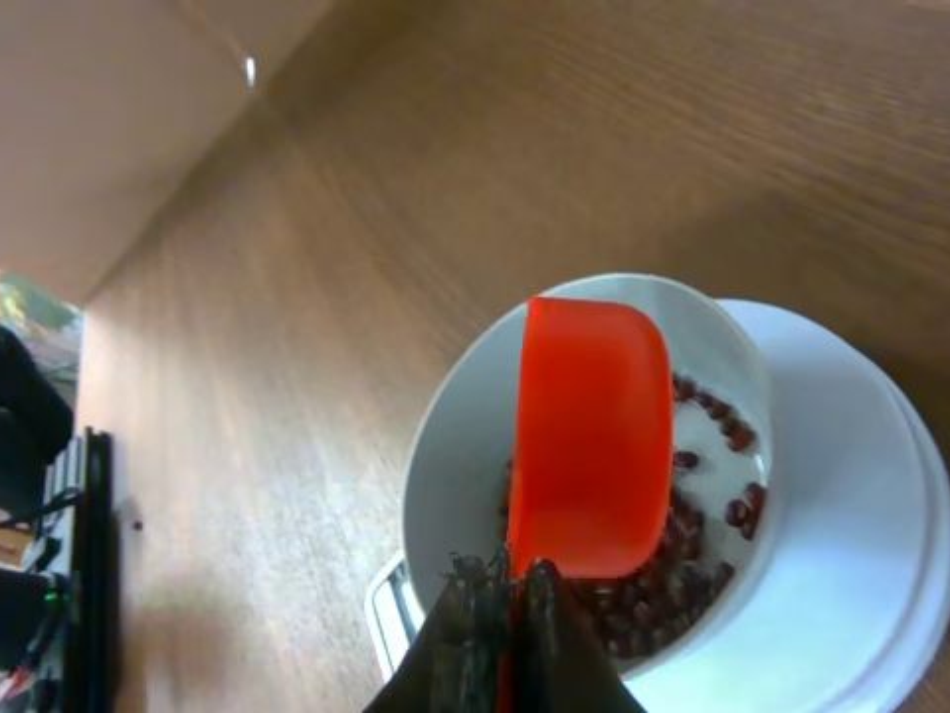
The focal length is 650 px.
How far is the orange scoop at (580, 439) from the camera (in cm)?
11.4
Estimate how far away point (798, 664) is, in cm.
16.6
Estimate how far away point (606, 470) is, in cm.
10.8
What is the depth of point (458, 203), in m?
0.431
